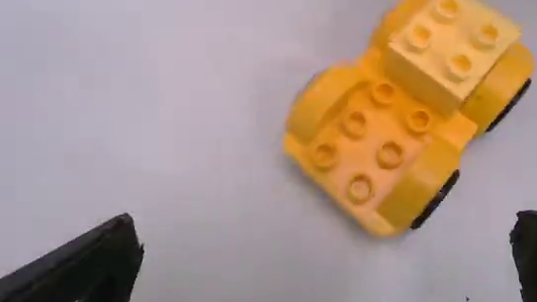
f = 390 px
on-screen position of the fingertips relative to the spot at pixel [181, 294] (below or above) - above
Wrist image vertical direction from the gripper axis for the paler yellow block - up
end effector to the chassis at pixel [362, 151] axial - 0.045 metres
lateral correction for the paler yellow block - right
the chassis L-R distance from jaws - right: 0.013 metres
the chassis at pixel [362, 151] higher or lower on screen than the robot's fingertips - higher
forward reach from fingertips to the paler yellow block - 0.061 metres
